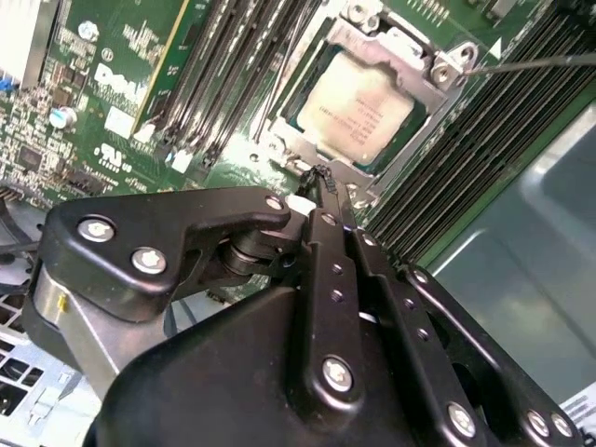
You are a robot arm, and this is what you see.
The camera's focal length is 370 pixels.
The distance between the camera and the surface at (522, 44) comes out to 16.0 cm.
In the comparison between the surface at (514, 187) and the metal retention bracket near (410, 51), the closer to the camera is the metal retention bracket near (410, 51).
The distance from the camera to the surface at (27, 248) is 20.5 cm.
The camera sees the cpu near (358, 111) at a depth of 17.0 cm.
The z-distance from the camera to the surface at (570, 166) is 17.1 cm.
